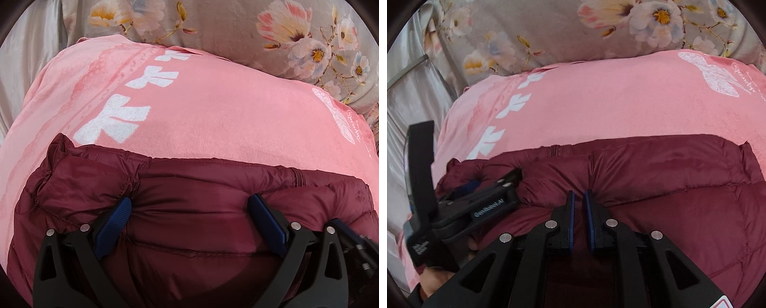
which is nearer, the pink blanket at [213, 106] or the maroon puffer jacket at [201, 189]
The maroon puffer jacket.

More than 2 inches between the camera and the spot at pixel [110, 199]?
Yes.

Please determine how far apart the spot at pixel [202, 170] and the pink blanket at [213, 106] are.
About 5.7 inches.

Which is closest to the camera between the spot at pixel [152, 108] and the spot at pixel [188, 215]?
The spot at pixel [188, 215].

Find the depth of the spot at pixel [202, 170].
About 4.6 inches.

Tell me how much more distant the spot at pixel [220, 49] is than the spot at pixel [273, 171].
About 10.1 inches.

